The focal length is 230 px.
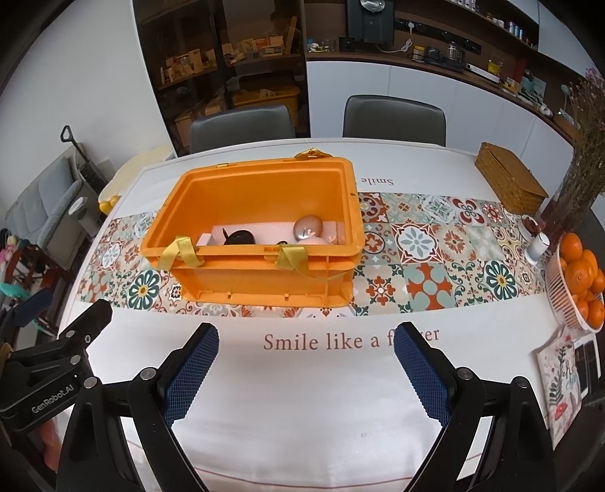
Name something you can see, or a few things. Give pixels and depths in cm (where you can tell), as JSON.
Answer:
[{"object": "orange plastic crate", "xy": [265, 282], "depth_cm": 32.7}, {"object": "small white cup", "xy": [537, 248]}, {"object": "wicker box", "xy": [511, 184]}, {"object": "white block", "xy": [206, 239]}, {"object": "printed card", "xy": [563, 386]}]

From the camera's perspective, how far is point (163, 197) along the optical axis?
57.5 centimetres

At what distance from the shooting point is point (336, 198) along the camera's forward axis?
39.6 centimetres

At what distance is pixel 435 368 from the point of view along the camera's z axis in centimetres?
7.3

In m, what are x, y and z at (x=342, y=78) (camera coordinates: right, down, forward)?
(0.168, -0.857, 0.839)

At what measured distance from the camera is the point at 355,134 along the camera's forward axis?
2.288 ft

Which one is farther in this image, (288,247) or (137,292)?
(137,292)

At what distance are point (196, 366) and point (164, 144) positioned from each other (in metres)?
1.944

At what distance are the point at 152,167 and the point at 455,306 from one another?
1.032m

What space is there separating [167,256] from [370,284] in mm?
311

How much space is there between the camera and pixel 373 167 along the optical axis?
57.8 centimetres

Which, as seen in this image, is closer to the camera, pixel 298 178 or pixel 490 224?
pixel 298 178

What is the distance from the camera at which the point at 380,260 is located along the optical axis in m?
0.405

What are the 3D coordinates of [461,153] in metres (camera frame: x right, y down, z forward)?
(0.565, -0.389, 0.645)

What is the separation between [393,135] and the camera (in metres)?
0.684

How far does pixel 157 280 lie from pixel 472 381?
19.96 inches

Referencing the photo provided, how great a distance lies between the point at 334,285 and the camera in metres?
0.321

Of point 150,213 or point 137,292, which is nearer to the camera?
point 137,292
